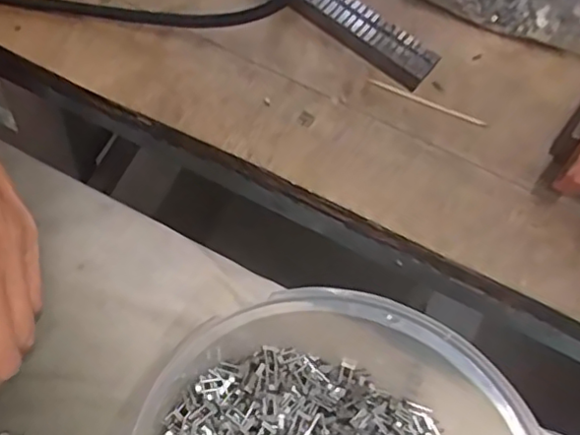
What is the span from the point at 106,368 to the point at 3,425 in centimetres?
5.1

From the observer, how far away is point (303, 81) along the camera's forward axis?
12.46 inches

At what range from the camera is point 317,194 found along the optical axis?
29.2 cm

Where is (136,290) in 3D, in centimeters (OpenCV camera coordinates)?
(-7.1, 3.4, 27.3)

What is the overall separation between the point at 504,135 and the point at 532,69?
1.75 inches

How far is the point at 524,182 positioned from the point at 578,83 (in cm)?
6.5

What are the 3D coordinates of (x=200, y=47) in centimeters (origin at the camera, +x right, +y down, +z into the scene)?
(-4.6, -8.3, 31.1)

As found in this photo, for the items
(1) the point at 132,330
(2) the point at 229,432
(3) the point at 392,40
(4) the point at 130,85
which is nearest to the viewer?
(2) the point at 229,432

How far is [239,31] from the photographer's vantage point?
0.317m

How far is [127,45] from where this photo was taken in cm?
30.4

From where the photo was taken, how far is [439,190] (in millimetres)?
307

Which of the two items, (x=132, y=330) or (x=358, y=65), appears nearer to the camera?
(x=132, y=330)

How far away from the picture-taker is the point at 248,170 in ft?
0.971

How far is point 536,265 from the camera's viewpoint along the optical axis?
0.305 metres

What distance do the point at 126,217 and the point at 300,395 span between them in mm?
131

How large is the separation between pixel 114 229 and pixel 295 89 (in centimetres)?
11.1

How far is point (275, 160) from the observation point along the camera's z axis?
11.50 inches

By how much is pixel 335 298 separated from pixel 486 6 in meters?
0.196

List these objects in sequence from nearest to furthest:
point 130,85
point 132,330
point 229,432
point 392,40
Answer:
point 229,432, point 132,330, point 130,85, point 392,40

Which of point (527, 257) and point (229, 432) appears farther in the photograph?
point (527, 257)

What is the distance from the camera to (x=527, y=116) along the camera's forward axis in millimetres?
336

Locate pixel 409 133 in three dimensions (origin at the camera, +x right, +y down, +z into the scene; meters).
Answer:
(0.053, -0.038, 0.319)
